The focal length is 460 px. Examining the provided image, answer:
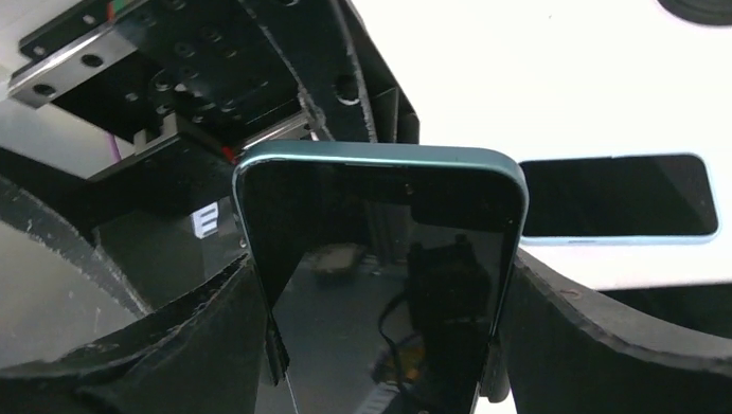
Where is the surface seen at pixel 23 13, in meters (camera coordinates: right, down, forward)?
(-0.096, -0.054, 0.130)

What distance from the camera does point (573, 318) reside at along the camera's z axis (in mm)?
84

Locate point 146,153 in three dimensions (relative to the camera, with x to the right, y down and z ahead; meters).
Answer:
(-0.078, -0.019, 0.166)

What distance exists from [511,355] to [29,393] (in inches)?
4.30

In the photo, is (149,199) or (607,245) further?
(607,245)

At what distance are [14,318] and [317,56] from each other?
0.535m

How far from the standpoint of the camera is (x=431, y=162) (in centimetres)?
10.3

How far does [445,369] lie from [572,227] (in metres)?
0.258

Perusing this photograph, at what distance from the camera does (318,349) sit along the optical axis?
14.4 cm

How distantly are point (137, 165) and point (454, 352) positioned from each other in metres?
0.128

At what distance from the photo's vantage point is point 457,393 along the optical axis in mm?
146

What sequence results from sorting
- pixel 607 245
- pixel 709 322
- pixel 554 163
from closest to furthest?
pixel 709 322, pixel 607 245, pixel 554 163

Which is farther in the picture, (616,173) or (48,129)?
(48,129)

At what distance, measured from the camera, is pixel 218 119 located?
169mm

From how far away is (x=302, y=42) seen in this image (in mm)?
119

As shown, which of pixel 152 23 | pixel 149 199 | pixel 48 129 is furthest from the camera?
pixel 48 129

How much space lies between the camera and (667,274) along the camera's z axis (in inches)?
12.94

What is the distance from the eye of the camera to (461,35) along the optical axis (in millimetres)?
467

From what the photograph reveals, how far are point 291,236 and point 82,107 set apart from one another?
93 millimetres

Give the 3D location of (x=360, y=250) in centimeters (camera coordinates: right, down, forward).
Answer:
(-0.1, 1.1, 12.0)

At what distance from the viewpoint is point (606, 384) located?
0.071 meters

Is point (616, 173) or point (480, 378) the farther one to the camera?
point (616, 173)

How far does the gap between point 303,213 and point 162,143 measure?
78 millimetres
